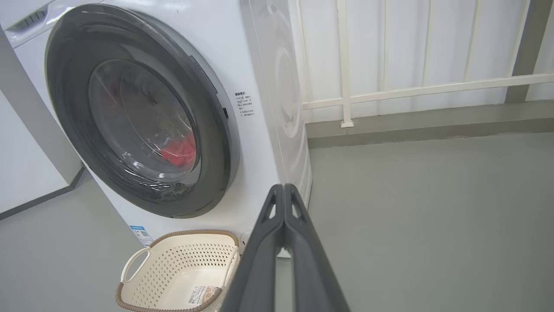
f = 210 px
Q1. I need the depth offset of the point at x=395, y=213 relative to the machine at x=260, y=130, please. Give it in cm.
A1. 26.0 cm.

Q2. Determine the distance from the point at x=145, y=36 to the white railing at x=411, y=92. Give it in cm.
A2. 116.0 cm.

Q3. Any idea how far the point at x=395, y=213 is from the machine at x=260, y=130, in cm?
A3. 54.8 cm.

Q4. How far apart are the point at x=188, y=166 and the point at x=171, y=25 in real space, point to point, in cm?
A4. 32.9 cm.

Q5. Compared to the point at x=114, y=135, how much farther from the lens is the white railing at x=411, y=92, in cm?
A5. 50.9 cm.

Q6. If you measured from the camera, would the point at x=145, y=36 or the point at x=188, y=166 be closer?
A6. The point at x=145, y=36.

